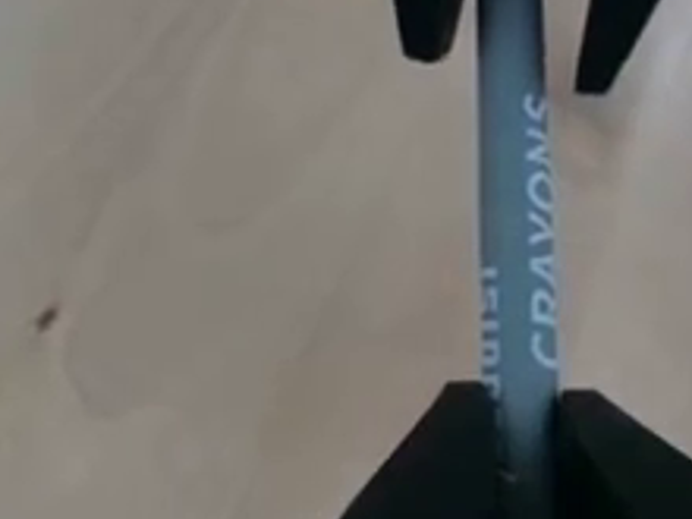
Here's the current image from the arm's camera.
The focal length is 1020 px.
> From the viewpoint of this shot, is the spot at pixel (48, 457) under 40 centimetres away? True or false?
true
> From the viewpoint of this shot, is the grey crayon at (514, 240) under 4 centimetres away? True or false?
false
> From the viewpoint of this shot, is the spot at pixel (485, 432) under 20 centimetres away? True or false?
true
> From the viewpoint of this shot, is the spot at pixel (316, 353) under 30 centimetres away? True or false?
true
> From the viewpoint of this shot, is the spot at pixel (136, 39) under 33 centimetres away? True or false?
true
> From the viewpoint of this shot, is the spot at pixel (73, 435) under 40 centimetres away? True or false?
true
